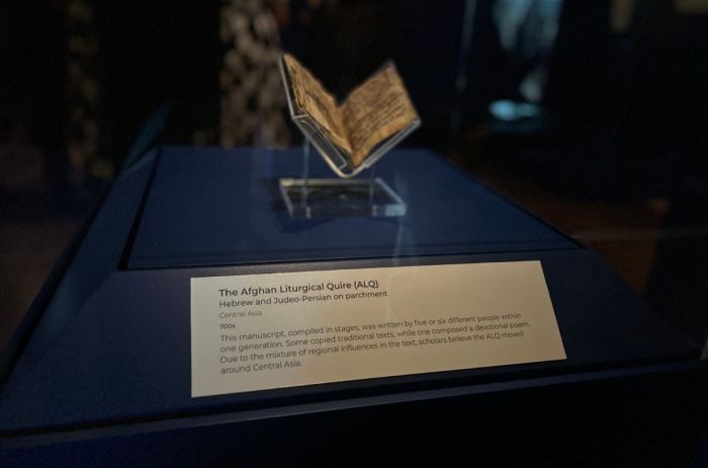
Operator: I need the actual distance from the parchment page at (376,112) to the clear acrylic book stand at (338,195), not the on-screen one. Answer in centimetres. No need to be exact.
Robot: 11cm
